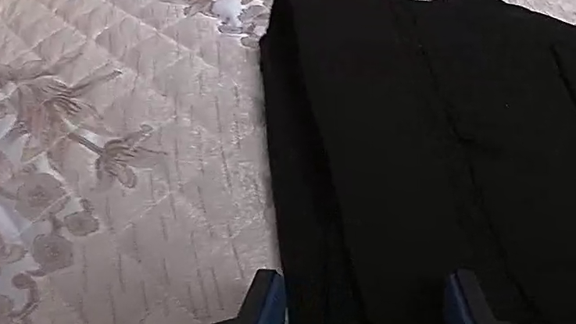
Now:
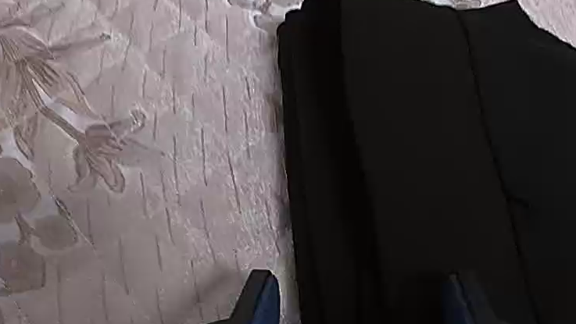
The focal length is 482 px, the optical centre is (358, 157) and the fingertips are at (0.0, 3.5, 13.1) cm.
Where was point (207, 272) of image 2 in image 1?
[204, 240]
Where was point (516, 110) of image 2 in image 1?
[471, 73]
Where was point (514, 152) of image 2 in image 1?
[469, 108]
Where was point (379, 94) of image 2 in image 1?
[335, 76]
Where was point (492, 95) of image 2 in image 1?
[446, 64]
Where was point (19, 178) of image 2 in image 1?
[51, 187]
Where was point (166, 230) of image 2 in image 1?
[171, 212]
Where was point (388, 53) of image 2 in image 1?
[343, 43]
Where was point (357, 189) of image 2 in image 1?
[321, 154]
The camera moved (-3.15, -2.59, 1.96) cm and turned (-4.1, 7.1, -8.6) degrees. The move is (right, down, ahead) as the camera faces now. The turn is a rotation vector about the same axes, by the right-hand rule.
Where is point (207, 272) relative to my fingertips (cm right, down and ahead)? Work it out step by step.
In image 1: (204, 240)
Lens distortion: small
Without the rotation = (204, 240) rotated by (4.1, -7.1, 8.6) degrees = (128, 179)
Parallax in y = 179 − 272 = -93 px
Pixels from centre = 179 − 157 = 22 px
Depth = (focal length × move down − pixels from centre × move ahead) ÷ parallax = (482 × (-2.59) − 22 × 1.96) ÷ (-93) = (-1248.38 − 43.12) ÷ (-93) = -1291.5 ÷ (-93) = 13.9 cm
Right of the camera ≈ -4.6 cm
Down from the camera ≈ 3.5 cm
Offset = (right, down, depth) − fingertips = (-4.6, 3.5, 13.9) − (0.0, 3.5, 13.1) = (-4.6, 0.0, 0.8) cm
Is that point where the fingertips would close? maybe
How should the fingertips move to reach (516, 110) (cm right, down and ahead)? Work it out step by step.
In image 1: (471, 73)
Lens distortion: small
Without the rotation = (471, 73) rotated by (4.1, -7.1, 8.6) degrees = (424, 53)
Parallax in x = 424 − 516 = -92 px
Pixels from centre = 424 − 358 = 66 px
Depth = (focal length × move right − pixels from centre × move ahead) ÷ parallax = (482 × (-3.15) − 66 × 1.96) ÷ (-92) = (-1518.3 − 129.36) ÷ (-92) = -1647.66 ÷ (-92) = 17.9 cm
Right of the camera ≈ 6.1 cm
Down from the camera ≈ -1.8 cm
Offset = (right, down, depth) − fingertips = (6.1, -1.8, 17.9) − (0.0, 3.5, 13.1) = (6.1, -5.3, 4.8) cm
Is that point where the fingertips would close? no
